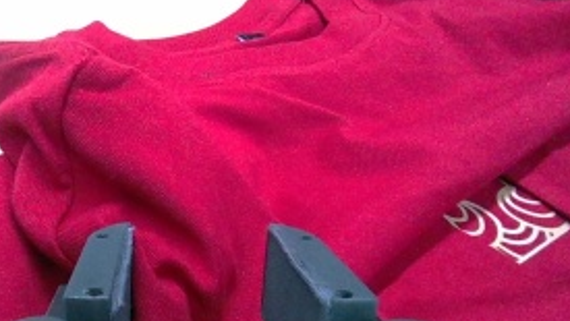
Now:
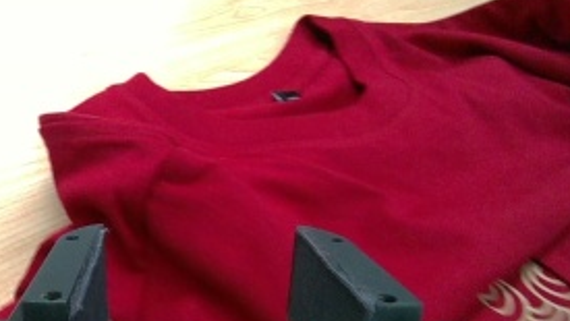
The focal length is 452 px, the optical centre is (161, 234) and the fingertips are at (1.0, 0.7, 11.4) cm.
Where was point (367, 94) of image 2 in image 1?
[333, 24]
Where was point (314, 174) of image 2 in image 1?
[266, 100]
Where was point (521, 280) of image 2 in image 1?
[495, 203]
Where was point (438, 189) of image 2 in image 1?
[401, 110]
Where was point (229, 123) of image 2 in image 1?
[185, 62]
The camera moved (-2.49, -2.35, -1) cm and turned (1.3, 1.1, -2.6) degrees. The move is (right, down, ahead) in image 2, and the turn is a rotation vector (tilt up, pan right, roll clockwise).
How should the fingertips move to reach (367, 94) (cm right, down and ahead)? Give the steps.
Same point in image 1: (333, 24)
Lens distortion: small
Without the rotation = (333, 24) rotated by (-1.3, -1.1, 2.6) degrees = (330, 45)
Shift in y = 45 − 94 = -49 px
Pixels from centre = 45 − 234 = -189 px
Depth = (focal length × move down − pixels from centre × move ahead) / shift = (452 × (-2.35) − (-189) × (-1)) / (-49) = (-1062.2 − 189) / (-49) = -1251.2 / (-49) = 25.5 cm
Right of the camera = (x − centre x) × depth / focal length = (367 − 161) × 25.5 / 452 = 11.6 cm
Down from the camera = (y − centre y) × depth / focal length = (94 − 234) × 25.5 / 452 = -7.9 cm
From the fingertips = (right, down, depth) − fingertips = (11.6, -7.9, 25.5) − (1.0, 0.7, 11.4) = (10.6, -8.6, 14.1) cm
Is that point where the fingertips would close? no
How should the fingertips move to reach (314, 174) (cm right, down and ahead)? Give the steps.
Same point in image 1: (266, 100)
Lens distortion: small
Without the rotation = (266, 100) rotated by (-1.3, -1.1, 2.6) degrees = (262, 116)
Shift in y = 116 − 174 = -58 px
Pixels from centre = 116 − 234 = -118 px
Depth = (focal length × move down − pixels from centre × move ahead) / shift = (452 × (-2.35) − (-118) × (-1)) / (-58) = (-1062.2 − 118) / (-58) = -1180.2 / (-58) = 20.3 cm
Right of the camera = (x − centre x) × depth / focal length = (314 − 161) × 20.3 / 452 = 6.9 cm
Down from the camera = (y − centre y) × depth / focal length = (174 − 234) × 20.3 / 452 = -2.7 cm
From the fingertips = (right, down, depth) − fingertips = (6.9, -2.7, 20.3) − (1.0, 0.7, 11.4) = (5.9, -3.4, 8.9) cm
Is that point where the fingertips would close? no
